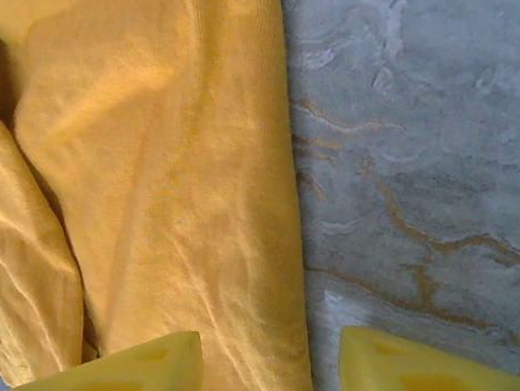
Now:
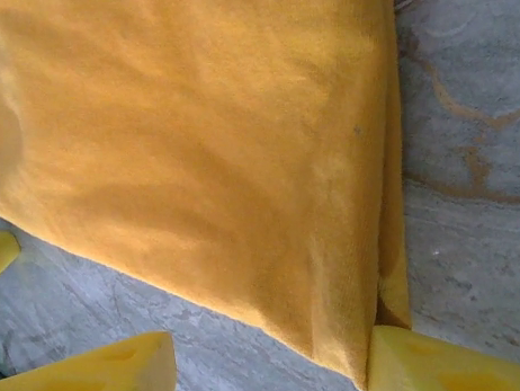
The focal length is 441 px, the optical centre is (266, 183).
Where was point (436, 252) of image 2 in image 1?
hidden
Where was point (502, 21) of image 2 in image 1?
[450, 159]
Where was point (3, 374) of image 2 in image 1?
out of view
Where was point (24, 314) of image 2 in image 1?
out of view
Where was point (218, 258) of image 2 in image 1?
hidden
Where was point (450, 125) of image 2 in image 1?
[402, 243]
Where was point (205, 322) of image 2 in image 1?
out of view
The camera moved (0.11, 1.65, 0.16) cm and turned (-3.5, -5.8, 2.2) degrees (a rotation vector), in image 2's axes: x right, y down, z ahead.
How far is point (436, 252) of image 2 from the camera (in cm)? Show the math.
In image 1: hidden, so can't triangulate
Depth by eye ≈ 9.3 cm
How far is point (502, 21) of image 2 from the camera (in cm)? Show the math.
In image 1: (450, 159)
Lens distortion: small
Corrected for the turn = (450, 159) rotated by (3.5, 5.8, -2.2) degrees = (505, 122)
Disparity in y = 122 - 21 = 101 px
Pixels from centre = 122 - 183 = -61 px
Depth = (focal length · move down - pixels from centre · move ahead) / disparity = (441 · 1.65 - (-61) · 0.16) / 101 = (727.65 - (-9.76)) / 101 = 737.41 / 101 = 7.3 cm
